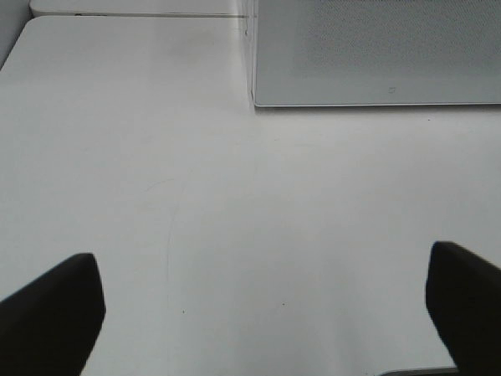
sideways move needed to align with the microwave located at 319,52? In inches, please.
Right: 2.6in.
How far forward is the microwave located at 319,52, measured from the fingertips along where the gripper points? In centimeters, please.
Approx. 39.4cm.
